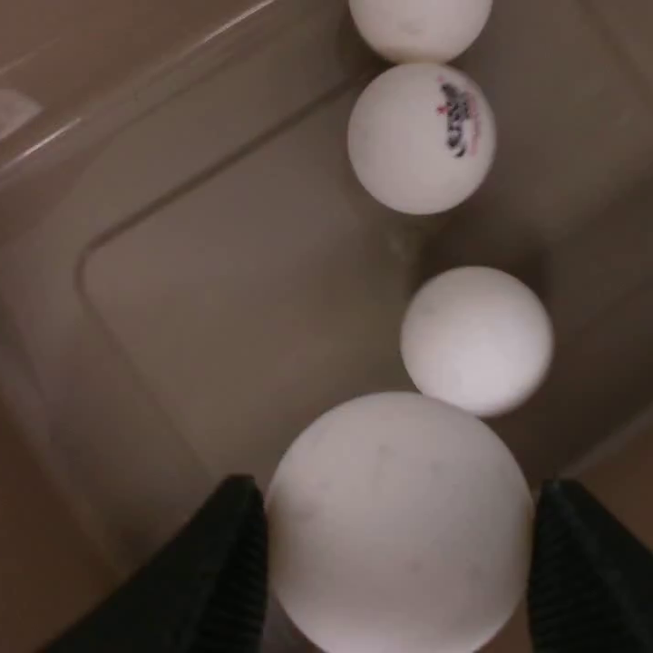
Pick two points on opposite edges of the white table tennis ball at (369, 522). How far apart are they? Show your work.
True size ≈ 3.6 cm
Opposite edges: (268, 522), (531, 522)
Apparent size = 531 − 268 = 263 px
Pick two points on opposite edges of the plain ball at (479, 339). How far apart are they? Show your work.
True size ≈ 4.3 cm
Opposite edges: (407, 310), (549, 368)
Apparent size = √((549 − 407)² + (368 − 310)²) = 153 px
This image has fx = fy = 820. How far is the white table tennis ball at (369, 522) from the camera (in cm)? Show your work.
Depth = focal length × true size / apparent size = 820 × 3.6 / 263 = 11.2 cm
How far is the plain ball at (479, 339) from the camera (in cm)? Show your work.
Depth = focal length × true size / apparent size = 820 × 4.3 / 153 = 23.0 cm
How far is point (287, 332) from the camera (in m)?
0.25
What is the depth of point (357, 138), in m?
0.22
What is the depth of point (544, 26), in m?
0.27
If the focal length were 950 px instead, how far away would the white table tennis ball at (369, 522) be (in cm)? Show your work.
Depth = focal length × true size / apparent size = 950 × 3.6 / 263 = 13.0 cm
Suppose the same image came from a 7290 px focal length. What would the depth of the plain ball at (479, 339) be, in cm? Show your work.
Depth = focal length × true size / apparent size = 7290 × 4.3 / 153 = 204.9 cm
